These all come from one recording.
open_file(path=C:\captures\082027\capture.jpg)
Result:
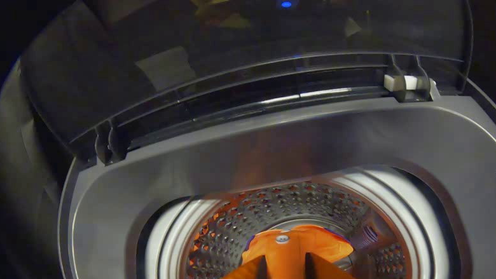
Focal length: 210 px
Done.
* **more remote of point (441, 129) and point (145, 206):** point (145, 206)
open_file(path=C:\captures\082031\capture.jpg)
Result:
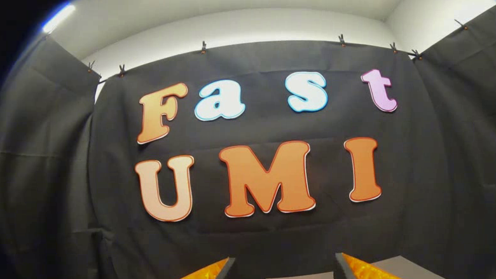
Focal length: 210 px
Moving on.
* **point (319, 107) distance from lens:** 39 inches
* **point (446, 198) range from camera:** 28 inches
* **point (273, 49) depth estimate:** 49 inches
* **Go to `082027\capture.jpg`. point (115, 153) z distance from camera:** 4 inches
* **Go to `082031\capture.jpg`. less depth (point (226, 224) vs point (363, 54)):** point (226, 224)
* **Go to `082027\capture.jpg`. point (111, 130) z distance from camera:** 4 inches
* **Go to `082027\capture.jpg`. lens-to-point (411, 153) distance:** 3 inches
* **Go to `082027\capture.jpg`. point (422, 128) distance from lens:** 3 inches
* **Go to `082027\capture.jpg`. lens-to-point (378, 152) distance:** 4 inches
